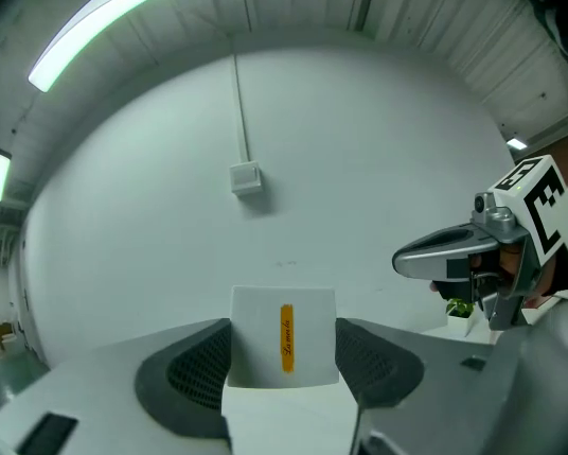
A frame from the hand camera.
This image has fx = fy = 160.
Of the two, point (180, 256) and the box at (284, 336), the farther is point (180, 256).
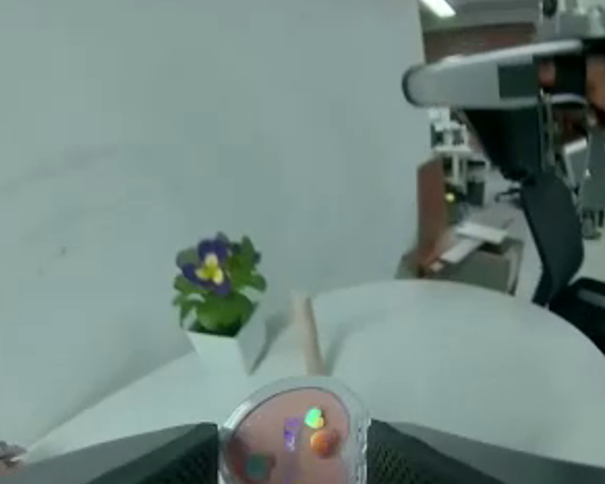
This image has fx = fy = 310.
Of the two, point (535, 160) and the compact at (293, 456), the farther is point (535, 160).
